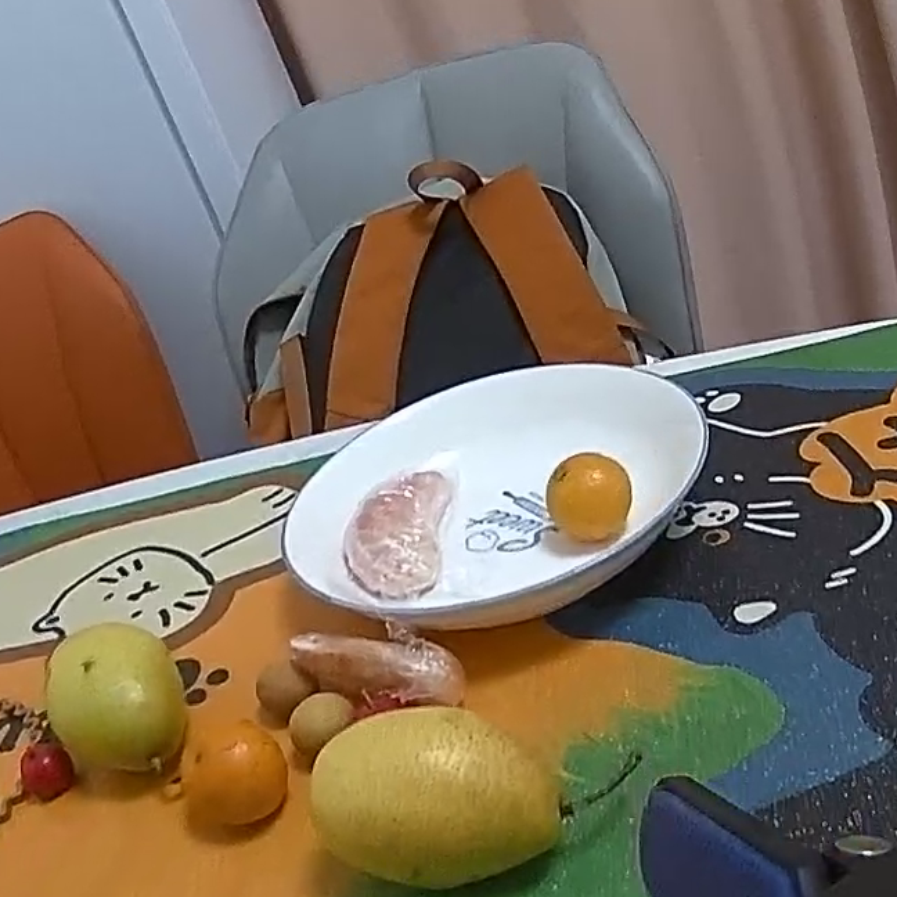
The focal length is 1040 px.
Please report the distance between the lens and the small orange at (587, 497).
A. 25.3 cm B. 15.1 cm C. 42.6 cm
C
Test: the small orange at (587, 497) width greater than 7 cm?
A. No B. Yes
A
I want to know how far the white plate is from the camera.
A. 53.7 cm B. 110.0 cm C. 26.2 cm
A
